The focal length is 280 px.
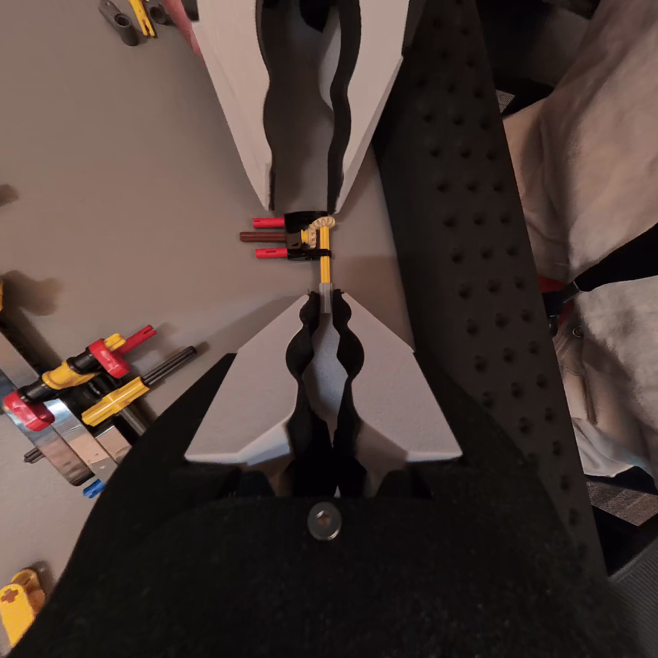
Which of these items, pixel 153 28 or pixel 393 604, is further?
pixel 153 28

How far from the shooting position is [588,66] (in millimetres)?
165

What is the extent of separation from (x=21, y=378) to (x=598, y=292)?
0.278 metres

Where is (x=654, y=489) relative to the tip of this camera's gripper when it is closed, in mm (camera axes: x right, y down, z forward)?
(400, 213, 187)

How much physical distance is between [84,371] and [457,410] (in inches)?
4.90

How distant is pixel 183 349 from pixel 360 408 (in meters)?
0.095

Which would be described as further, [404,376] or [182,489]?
[404,376]

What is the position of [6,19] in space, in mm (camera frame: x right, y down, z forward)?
(-140, -134, 120)

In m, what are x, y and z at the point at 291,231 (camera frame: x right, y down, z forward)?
(-0.019, -0.050, 0.142)

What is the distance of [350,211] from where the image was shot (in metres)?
0.165

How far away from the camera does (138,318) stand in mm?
125

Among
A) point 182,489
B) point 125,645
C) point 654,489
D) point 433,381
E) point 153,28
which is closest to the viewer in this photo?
point 125,645

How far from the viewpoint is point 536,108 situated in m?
0.231

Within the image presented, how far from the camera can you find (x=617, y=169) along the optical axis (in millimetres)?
147

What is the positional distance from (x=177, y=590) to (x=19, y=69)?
0.203 meters

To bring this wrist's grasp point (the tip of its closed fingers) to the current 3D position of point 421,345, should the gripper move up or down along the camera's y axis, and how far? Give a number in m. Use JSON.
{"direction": "down", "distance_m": 0.024}

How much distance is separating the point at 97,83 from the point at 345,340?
0.167 meters

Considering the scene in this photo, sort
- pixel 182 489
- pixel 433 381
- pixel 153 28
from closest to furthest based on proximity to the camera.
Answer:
pixel 182 489 → pixel 433 381 → pixel 153 28

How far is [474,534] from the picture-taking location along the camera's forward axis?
48mm

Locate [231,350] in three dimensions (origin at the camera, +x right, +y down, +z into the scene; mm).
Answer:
(-48, 11, 137)

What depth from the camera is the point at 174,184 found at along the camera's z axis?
13.6 centimetres

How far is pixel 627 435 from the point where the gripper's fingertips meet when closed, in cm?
23.4

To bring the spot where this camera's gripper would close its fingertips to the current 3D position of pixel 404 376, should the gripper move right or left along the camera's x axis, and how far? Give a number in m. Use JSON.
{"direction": "right", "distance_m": 0.024}

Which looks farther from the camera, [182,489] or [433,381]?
[433,381]

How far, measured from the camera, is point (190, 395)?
0.260 ft

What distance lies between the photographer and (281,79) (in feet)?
0.522

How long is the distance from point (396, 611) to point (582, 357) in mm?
221
